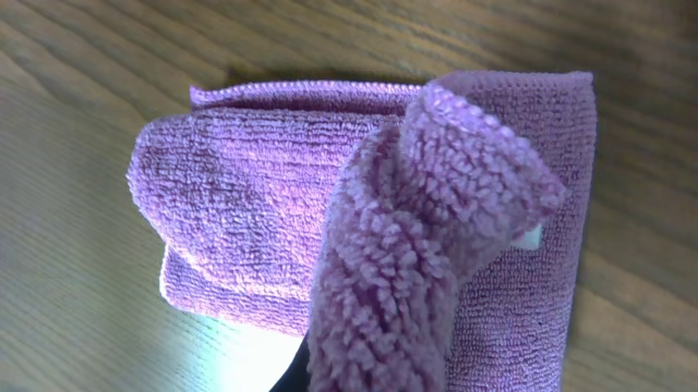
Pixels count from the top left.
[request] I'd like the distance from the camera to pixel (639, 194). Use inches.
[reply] The depth is 5.2 inches.
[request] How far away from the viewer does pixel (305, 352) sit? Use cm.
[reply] 6.6 centimeters, roughly.
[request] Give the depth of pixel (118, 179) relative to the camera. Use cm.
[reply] I'd estimate 19.0 centimeters.
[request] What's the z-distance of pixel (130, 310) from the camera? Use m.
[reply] Maybe 0.200 meters.
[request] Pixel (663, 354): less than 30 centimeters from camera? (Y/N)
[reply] Y.
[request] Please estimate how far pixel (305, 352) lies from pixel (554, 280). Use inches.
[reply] Roughly 3.8 inches.
